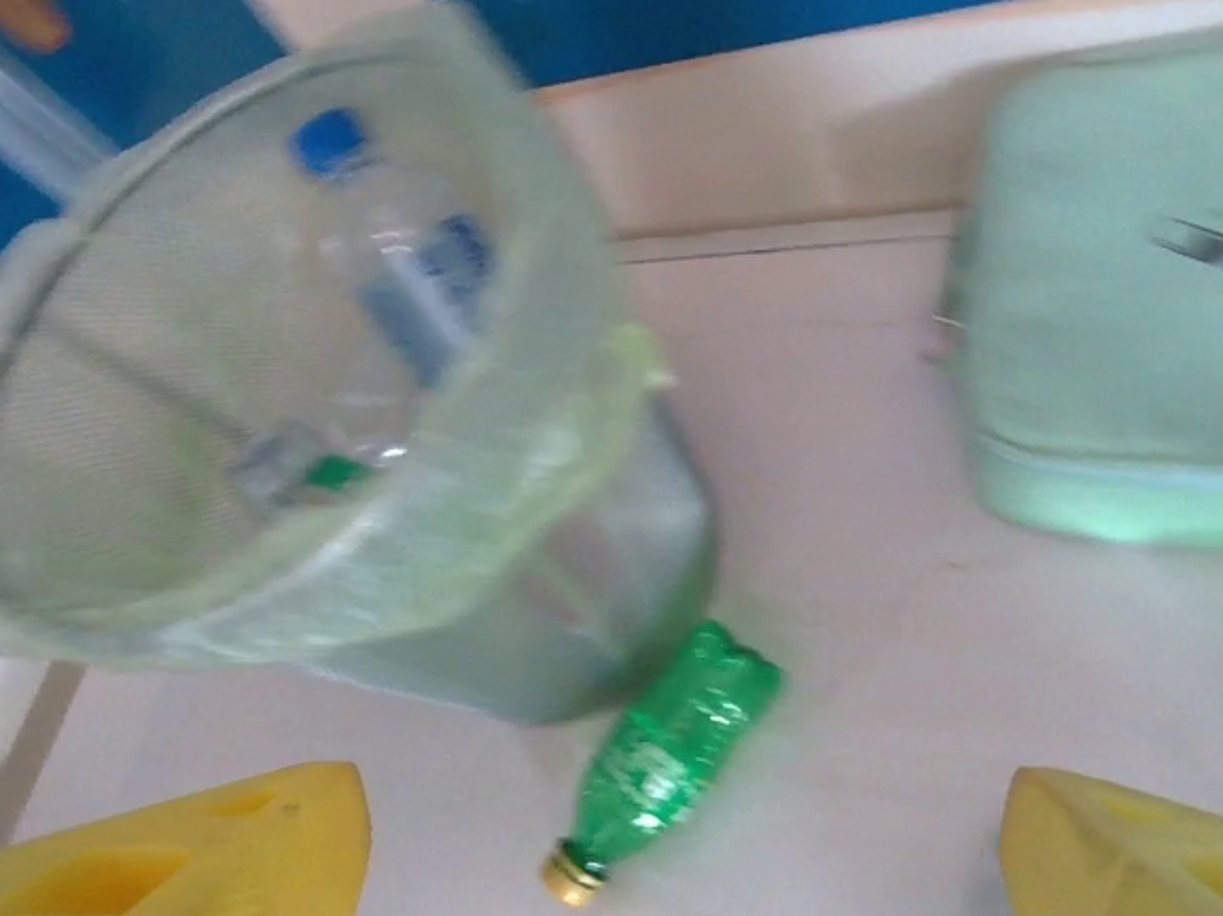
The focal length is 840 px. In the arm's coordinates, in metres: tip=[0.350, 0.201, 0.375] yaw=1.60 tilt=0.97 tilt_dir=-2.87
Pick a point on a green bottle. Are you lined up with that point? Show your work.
Green bottle: at (662, 758)
Where the gripper would land if it went straight down: (929, 896)
Gap right in the picture ≈ -0.116 m
Gap up in the picture ≈ 0.061 m
Picture right, in the arm's axes = (cos(yaw), sin(yaw)) = (cos(1.60), sin(1.60)) = (-0.029, 1.000)
Picture up, in the arm's axes = (-sin(yaw), cos(yaw)) = (-1.000, -0.029)
Move = gap right · picture right + gap up · picture up = -0.116 · (-0.029, 1.000) + 0.061 · (-1.000, -0.029) = (-0.058, -0.118) m
Target = tip + move = (0.350, 0.201) + (-0.058, -0.118) = (0.292, 0.083) m
Length of the move = √((-0.058)² + (-0.118)²) = 0.131 m
Lined up (within 0.02 m)? 0.131 ≥ 0.02, so no
